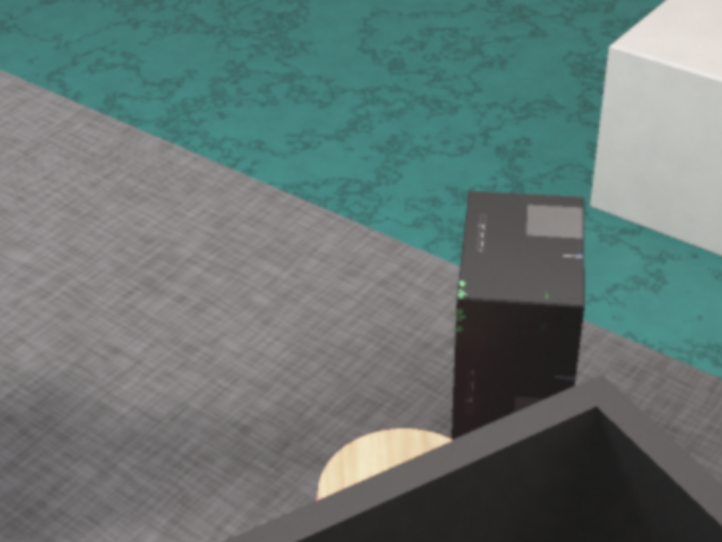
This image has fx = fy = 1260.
Query: Compute the norm of the vector from point [149, 241] to the box at [517, 305].
Result: My estimate is 0.4 metres.
Query: distance point [361, 412] and point [204, 37]
Result: Roughly 2.2 metres.
Query: When you look at this photo, can you tell me which of the two, point [149, 241] or the box at [517, 305], is positioned farther away from the camera that took it?
Result: Point [149, 241], by depth.
Query: the depth at point [609, 324]?
Result: 2.1 metres or so.
Query: Is point [514, 74] nearer to the camera than point [192, 533], or the other way round?
Result: Point [192, 533] is the nearer one.
